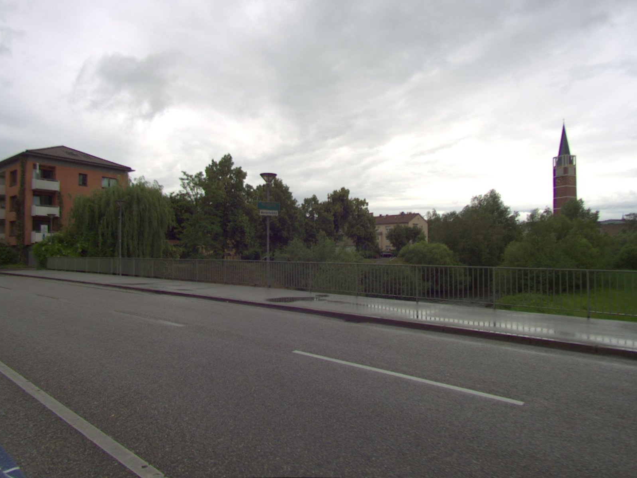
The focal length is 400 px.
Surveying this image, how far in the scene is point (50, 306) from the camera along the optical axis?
1043 centimetres

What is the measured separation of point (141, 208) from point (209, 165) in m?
17.4

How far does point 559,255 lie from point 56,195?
58.0m

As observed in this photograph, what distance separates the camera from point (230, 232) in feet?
153

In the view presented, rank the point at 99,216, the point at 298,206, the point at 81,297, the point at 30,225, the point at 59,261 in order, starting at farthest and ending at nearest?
the point at 298,206
the point at 30,225
the point at 99,216
the point at 59,261
the point at 81,297

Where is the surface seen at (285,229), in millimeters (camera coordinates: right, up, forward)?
(-4662, 1325, 55599)

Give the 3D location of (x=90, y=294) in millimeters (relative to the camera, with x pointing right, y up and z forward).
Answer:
(-8158, -1931, 13736)

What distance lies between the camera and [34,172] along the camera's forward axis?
4166 cm

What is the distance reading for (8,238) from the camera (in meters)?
43.1

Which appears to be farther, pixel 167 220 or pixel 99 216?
pixel 167 220

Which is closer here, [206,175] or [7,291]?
[7,291]

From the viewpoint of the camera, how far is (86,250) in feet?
106

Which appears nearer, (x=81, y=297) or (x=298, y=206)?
(x=81, y=297)

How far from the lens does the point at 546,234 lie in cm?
5044

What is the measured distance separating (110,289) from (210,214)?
92.0ft

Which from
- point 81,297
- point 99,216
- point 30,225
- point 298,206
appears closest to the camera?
point 81,297

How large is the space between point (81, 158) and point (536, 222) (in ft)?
186

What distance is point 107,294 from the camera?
1381 centimetres

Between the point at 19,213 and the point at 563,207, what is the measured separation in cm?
7929

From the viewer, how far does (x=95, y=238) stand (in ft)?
108

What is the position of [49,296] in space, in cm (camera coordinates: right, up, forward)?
(-923, -193, 1307)

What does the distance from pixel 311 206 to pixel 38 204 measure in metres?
39.0

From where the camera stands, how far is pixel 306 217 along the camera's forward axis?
66135 millimetres
